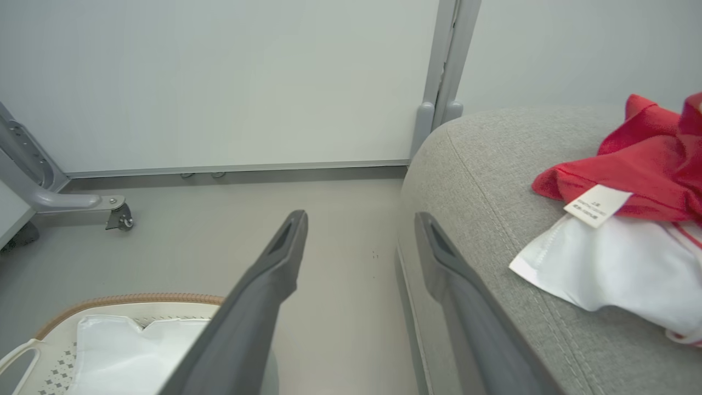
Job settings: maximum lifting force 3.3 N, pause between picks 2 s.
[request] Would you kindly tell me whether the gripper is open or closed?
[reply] The gripper is open, with a clear gap between its two fingers.
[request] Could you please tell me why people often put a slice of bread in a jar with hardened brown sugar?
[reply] The sugar takes up moisture from the bread, which helps it become soft again.
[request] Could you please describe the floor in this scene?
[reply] The floor is smooth, plain and grey.
[request] what's the real distance the clothing at (630, 224) to the seat at (482, 164)
I need it in centimetres.
[reply] 13.6 cm
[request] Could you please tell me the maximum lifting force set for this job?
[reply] The maximum lifting force is set to 3.3 N.
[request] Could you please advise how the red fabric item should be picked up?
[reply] Pinch a raised fold of the fabric gently and lift it slowly so that it doesn't snag or drag the white cloth along.
[request] please estimate depth for the clothing at (630, 224)
I need it in centimetres.
[reply] 16.7 cm
[request] Let me know the depth of the point at (490, 105). I need it in centimetres.
[reply] 63.2 cm
